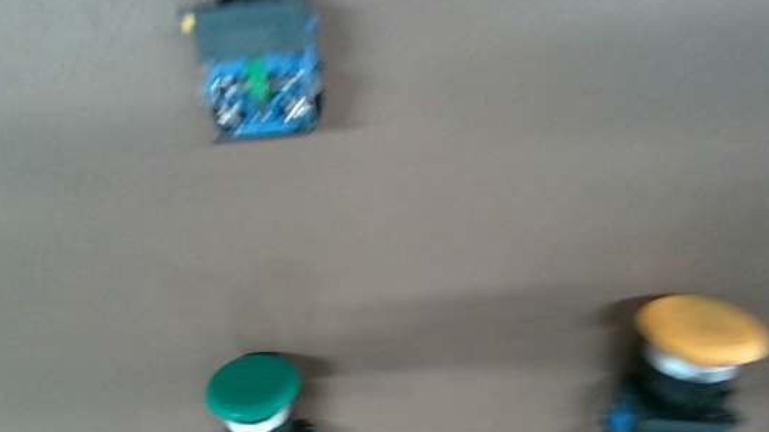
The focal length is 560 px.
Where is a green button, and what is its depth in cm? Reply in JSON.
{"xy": [249, 388], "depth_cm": 22.9}
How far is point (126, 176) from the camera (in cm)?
21.5
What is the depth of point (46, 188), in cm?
22.1
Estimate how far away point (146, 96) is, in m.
0.201
